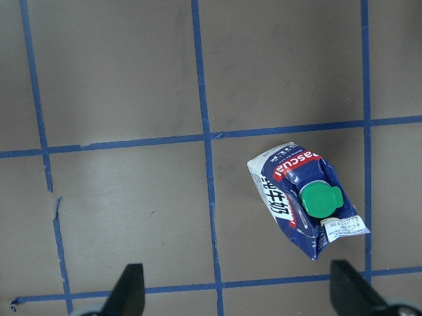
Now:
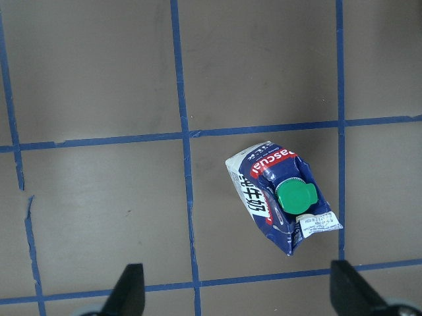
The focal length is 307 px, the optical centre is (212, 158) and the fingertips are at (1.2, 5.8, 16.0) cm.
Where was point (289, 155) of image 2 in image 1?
[313, 157]
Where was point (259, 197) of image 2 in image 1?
[282, 200]
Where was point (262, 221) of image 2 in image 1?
[285, 224]
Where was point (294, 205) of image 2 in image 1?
[319, 209]
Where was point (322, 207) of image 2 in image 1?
[348, 211]
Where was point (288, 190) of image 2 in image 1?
[312, 193]
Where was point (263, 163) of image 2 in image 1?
[286, 166]
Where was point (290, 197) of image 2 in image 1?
[315, 201]
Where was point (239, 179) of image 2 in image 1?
[261, 181]
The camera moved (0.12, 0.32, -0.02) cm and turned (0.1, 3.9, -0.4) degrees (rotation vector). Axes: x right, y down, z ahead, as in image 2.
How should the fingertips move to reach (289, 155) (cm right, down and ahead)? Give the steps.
Same point in image 1: (313, 157)
Lens distortion: small
Corrected for the turn = (313, 157) rotated by (-0.1, -3.9, 0.4) degrees = (290, 158)
Parallax in y = 158 − 155 = 3 px, too small to triangulate
Estimated depth ≈ 29.9 cm
Right of the camera = (x − centre x) × depth / focal length = (289 − 212) × 29.9 / 307 = 7.5 cm
Down from the camera = (y − centre y) × depth / focal length = (155 − 158) × 29.9 / 307 = -0.3 cm
From the fingertips = (right, down, depth) − fingertips = (7.5, -0.3, 29.9) − (1.2, 5.8, 16.0) = (6.3, -6.1, 13.9) cm
Between the fingers? no
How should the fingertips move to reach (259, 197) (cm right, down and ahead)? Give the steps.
Same point in image 1: (282, 200)
Lens distortion: small
Corrected for the turn = (282, 200) rotated by (-0.1, -3.9, 0.4) degrees = (260, 200)
Parallax in y = 200 − 197 = 3 px, too small to triangulate
Estimated depth ≈ 33.9 cm
Right of the camera = (x − centre x) × depth / focal length = (259 − 212) × 33.9 / 307 = 5.2 cm
Down from the camera = (y − centre y) × depth / focal length = (197 − 158) × 33.9 / 307 = 4.3 cm
From the fingertips = (right, down, depth) − fingertips = (5.2, 4.3, 33.9) − (1.2, 5.8, 16.0) = (4.0, -1.5, 17.9) cm
Between the fingers? no
